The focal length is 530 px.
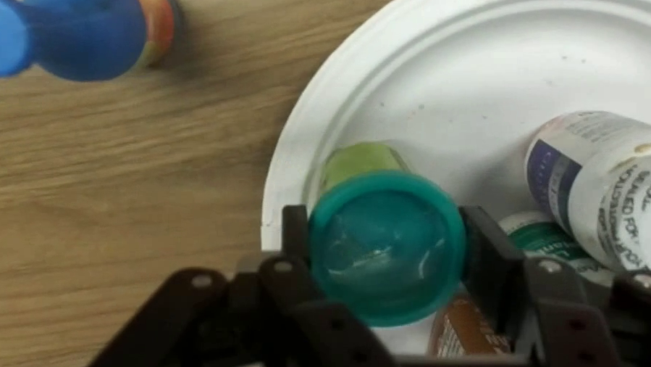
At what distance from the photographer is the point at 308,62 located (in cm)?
21.5

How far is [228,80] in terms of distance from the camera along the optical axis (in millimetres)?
217

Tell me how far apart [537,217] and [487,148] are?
1.36 inches

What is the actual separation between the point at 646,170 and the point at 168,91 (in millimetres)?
170

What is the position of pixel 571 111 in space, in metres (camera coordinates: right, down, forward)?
(0.100, -0.029, 0.223)

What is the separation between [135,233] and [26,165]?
0.056m

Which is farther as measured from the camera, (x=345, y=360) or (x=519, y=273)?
(x=519, y=273)

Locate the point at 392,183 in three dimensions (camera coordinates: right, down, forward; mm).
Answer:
(20, 0, 160)

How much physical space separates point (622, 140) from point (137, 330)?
0.150m

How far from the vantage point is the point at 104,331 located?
0.253 metres

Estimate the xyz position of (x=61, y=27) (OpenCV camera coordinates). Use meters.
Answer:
(-0.064, -0.038, 0.124)

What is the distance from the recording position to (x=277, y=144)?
0.226 metres

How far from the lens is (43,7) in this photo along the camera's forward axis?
125 mm

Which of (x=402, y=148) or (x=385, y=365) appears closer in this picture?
(x=385, y=365)

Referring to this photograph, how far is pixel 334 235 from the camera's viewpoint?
0.170 m

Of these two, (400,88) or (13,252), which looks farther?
(13,252)

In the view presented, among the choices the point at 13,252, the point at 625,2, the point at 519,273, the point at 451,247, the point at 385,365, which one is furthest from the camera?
the point at 13,252

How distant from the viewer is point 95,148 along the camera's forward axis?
0.224 meters

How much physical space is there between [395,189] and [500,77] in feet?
0.276

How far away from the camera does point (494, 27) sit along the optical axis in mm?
205

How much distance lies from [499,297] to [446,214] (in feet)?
0.102

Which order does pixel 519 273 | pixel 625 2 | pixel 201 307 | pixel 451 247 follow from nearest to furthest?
pixel 201 307, pixel 519 273, pixel 451 247, pixel 625 2

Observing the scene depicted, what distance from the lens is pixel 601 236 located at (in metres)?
0.160
